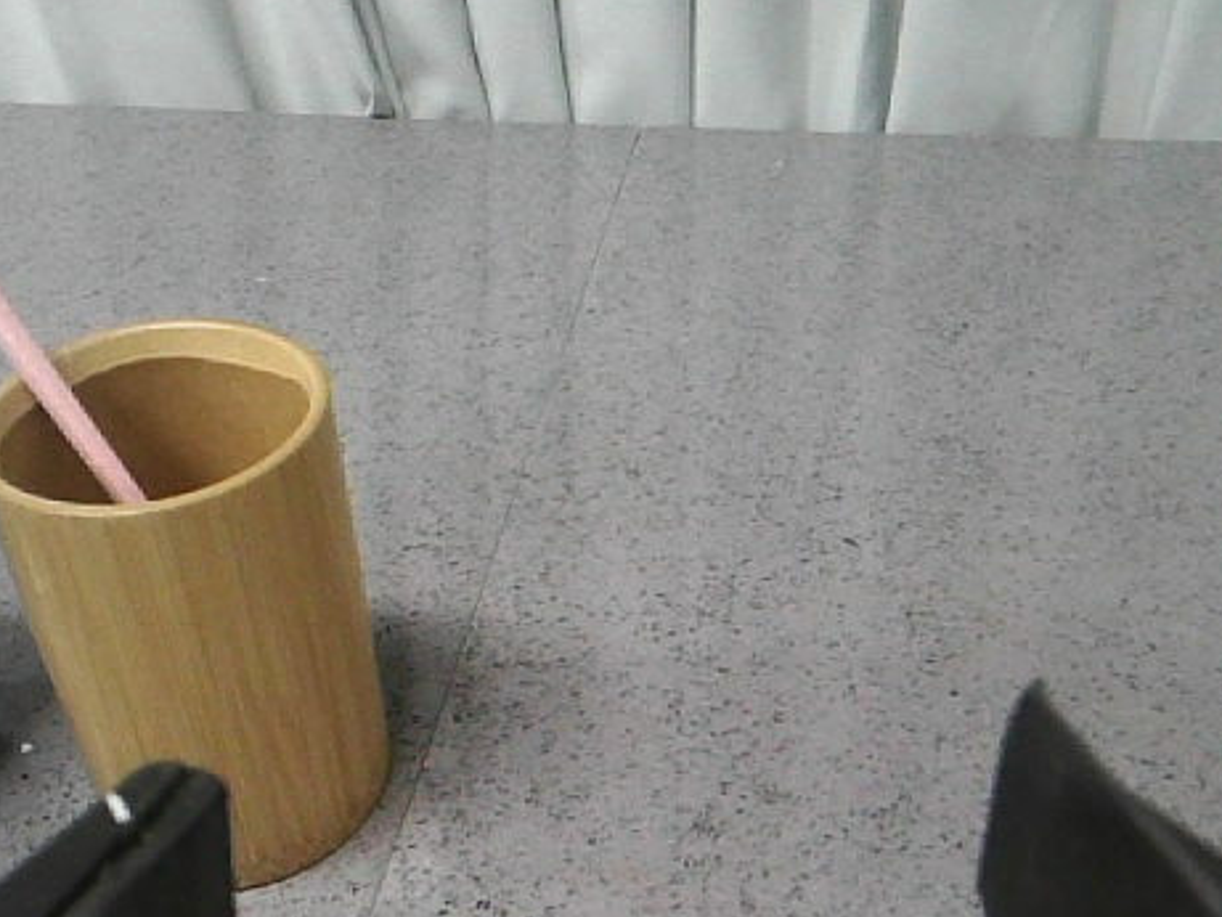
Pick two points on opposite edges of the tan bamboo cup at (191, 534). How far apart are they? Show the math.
Actual size ≈ 15.1 cm
Endpoints: (116, 330), (313, 862)
Size in the image = √((313 - 116)² + (862 - 330)²) = 567 px
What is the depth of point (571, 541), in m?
0.47
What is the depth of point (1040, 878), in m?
0.10
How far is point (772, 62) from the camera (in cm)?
72.9
